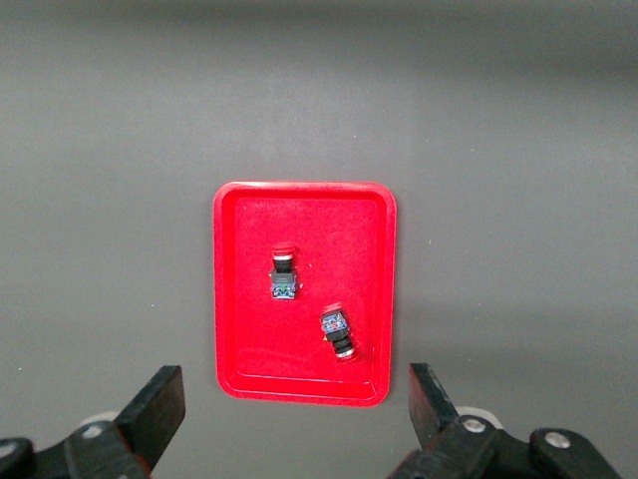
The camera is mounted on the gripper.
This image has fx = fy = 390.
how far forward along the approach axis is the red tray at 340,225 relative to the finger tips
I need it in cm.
42 centimeters
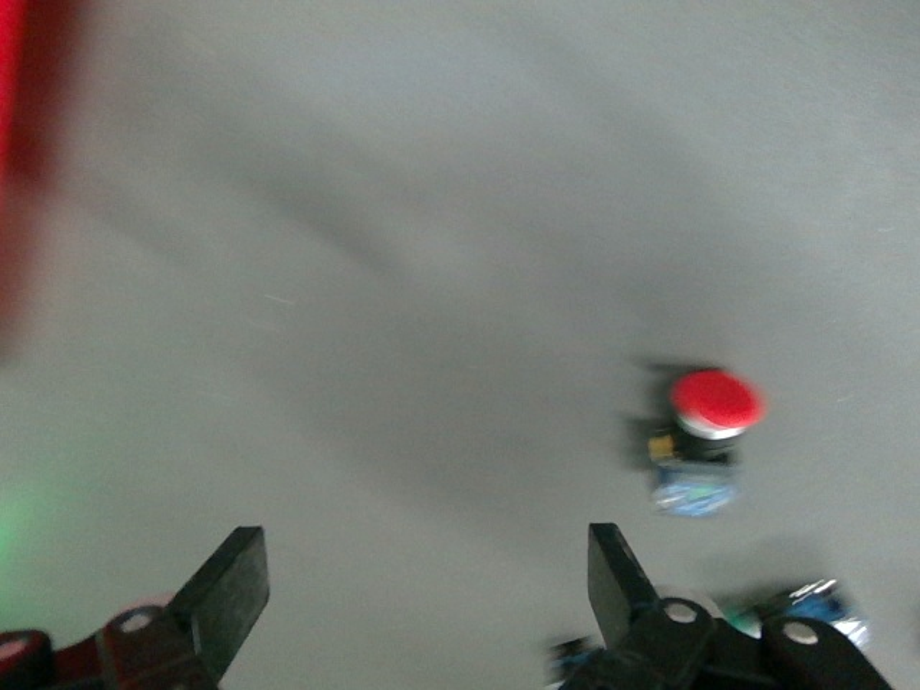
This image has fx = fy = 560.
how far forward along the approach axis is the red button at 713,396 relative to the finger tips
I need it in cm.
11 centimeters
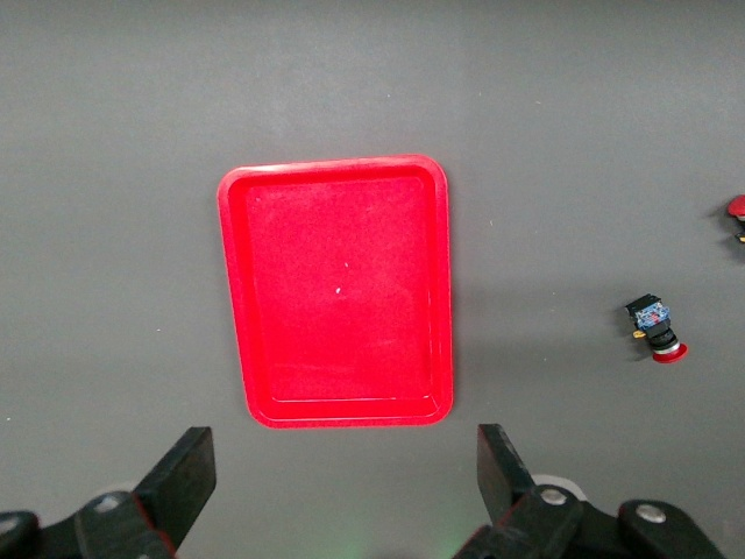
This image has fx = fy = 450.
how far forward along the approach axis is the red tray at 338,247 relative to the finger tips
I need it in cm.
40 centimeters
